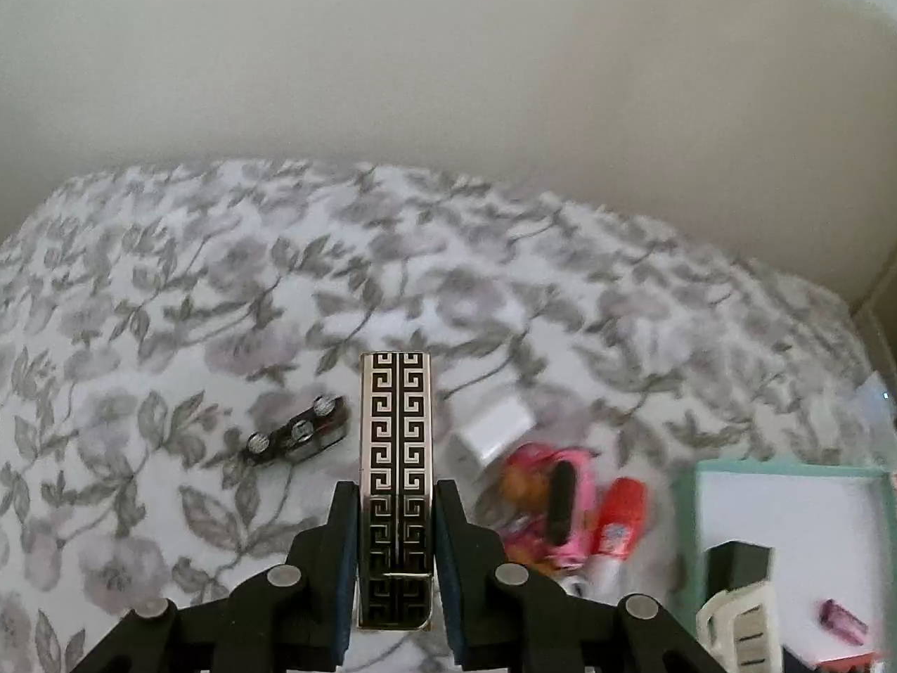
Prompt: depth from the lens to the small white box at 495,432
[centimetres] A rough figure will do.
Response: 23 cm

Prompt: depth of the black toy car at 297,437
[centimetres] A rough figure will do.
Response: 24 cm

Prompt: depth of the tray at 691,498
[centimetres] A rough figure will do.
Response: 21 cm

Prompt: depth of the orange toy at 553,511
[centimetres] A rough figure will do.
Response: 20 cm

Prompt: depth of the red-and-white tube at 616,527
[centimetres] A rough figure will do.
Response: 22 cm

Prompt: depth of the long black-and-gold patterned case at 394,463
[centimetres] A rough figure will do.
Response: 11 cm

